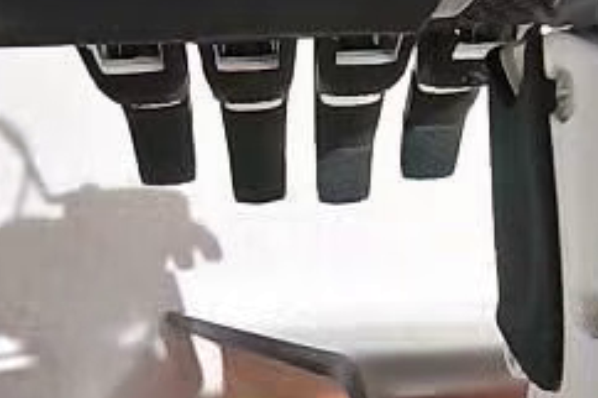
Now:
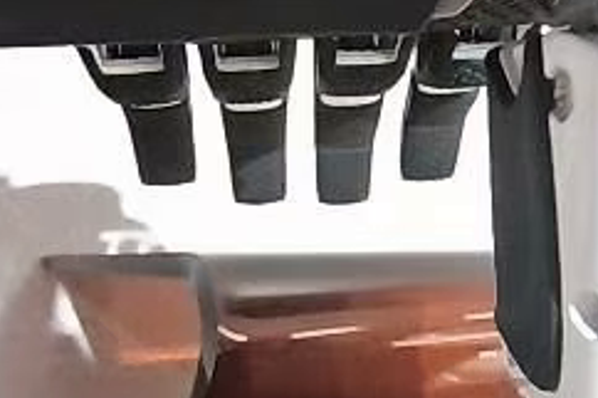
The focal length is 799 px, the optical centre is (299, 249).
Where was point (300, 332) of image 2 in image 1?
out of view
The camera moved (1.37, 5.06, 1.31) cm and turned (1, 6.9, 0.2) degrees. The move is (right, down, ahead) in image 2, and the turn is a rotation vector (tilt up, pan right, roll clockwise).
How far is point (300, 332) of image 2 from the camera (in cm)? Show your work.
Same point in image 1: out of view, so can't triangulate
Depth ≈ 32.8 cm
